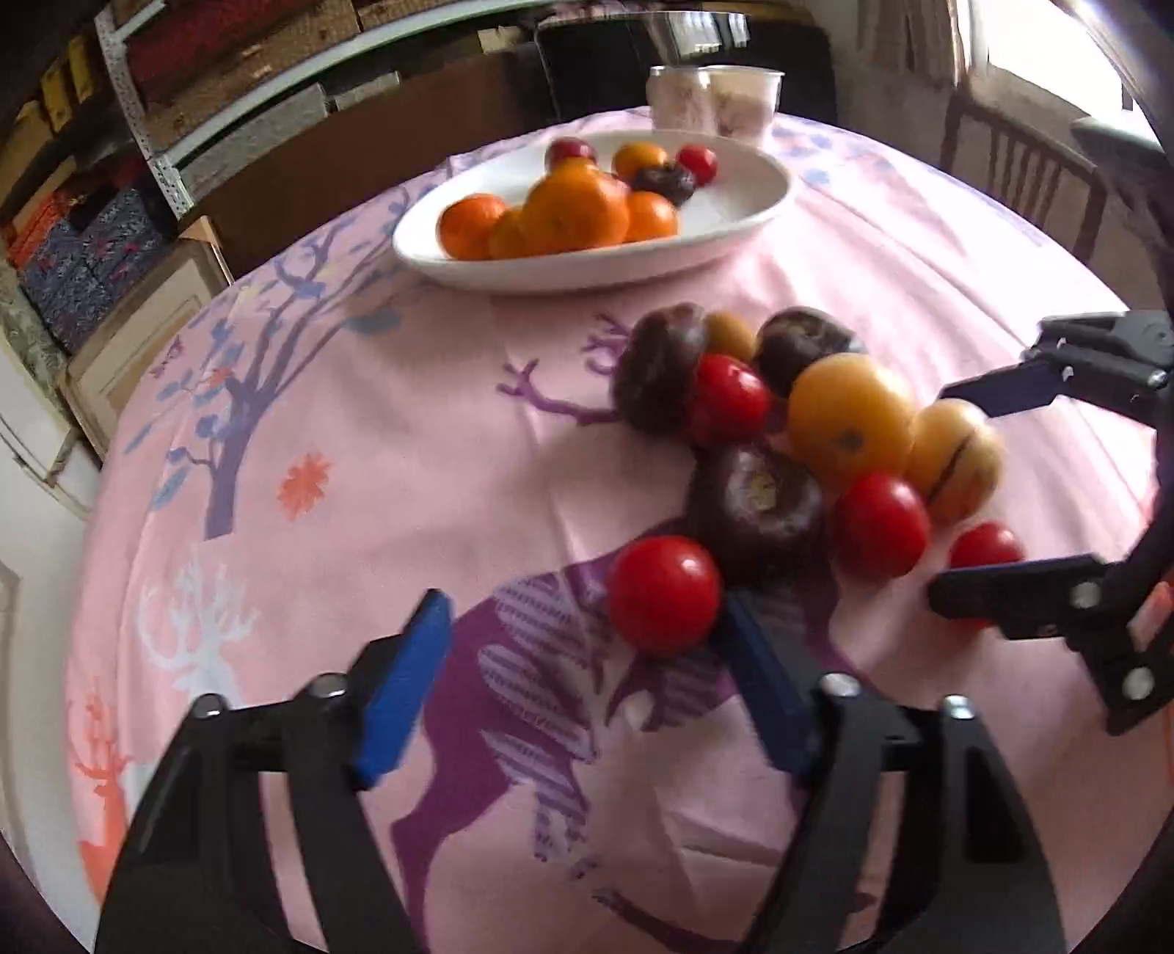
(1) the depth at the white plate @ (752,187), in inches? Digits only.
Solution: 9.2
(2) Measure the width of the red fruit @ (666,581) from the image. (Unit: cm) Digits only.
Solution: 2.7
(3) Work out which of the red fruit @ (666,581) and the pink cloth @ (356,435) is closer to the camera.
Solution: red fruit
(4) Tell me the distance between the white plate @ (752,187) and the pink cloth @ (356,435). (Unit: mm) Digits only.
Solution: 278
